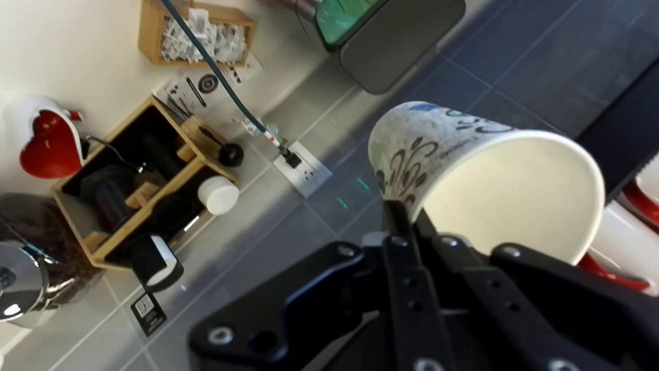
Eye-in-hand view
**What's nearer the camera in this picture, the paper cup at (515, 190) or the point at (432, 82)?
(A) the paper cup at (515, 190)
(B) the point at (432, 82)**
A

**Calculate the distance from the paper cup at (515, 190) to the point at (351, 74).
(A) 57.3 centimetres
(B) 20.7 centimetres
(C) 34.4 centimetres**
A

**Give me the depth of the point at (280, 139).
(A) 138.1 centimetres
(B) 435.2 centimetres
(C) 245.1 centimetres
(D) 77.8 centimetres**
D

